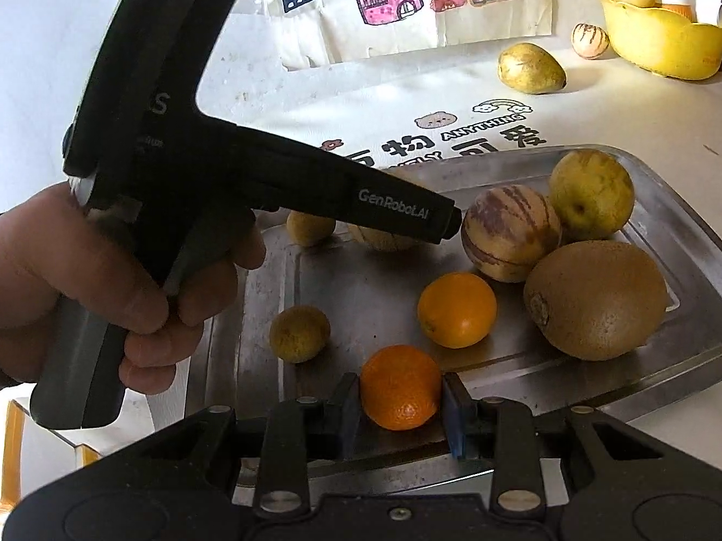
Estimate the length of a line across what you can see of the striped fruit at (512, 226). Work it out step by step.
Real span ≈ 4.8 cm
Edges: (474, 264), (543, 196)
Span in pixels = √((543 − 474)² + (264 − 196)²) = 97 px
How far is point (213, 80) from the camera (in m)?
0.375
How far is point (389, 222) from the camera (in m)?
0.131
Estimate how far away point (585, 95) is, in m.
0.371
